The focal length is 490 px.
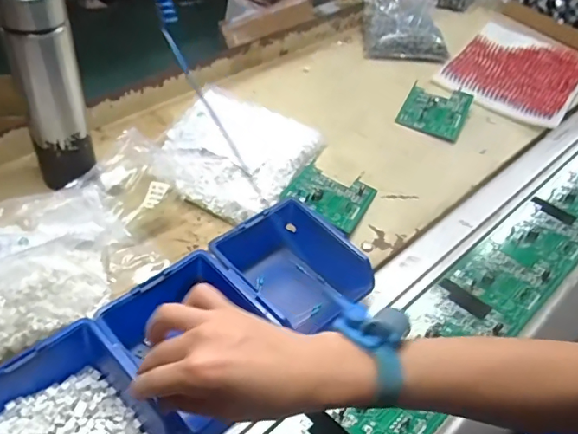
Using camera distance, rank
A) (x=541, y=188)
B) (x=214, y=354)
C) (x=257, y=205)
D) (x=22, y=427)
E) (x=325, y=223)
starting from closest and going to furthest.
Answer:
(x=214, y=354)
(x=22, y=427)
(x=325, y=223)
(x=257, y=205)
(x=541, y=188)

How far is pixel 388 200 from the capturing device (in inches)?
25.53

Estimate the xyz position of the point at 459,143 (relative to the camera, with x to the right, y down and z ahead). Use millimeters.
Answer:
(252, -107, 749)

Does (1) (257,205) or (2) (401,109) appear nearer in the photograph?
(1) (257,205)

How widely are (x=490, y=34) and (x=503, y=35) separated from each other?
0.116 feet

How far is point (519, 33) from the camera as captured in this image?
983 mm

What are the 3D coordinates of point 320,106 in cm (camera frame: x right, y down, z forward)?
(4.8, -16.7, 77.5)

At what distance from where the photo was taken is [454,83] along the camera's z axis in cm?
85.8

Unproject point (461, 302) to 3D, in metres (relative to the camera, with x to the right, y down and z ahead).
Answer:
(0.185, 0.093, 0.530)

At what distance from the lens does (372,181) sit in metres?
0.661

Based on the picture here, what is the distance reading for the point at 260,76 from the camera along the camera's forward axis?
31.95 inches

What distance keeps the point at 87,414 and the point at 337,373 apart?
0.227m

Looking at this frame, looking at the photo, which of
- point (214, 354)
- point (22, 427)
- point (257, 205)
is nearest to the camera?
point (214, 354)

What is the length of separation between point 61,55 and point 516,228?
0.538 metres

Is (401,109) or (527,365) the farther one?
(401,109)

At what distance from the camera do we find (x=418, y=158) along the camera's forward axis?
0.734 metres

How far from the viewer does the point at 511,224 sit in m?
0.608

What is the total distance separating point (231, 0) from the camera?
242.2 cm

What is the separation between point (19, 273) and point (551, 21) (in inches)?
40.31

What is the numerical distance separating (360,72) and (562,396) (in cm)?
65.0

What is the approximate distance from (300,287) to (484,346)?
0.230 meters

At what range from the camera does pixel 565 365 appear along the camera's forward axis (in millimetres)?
328

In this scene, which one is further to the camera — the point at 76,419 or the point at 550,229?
the point at 550,229
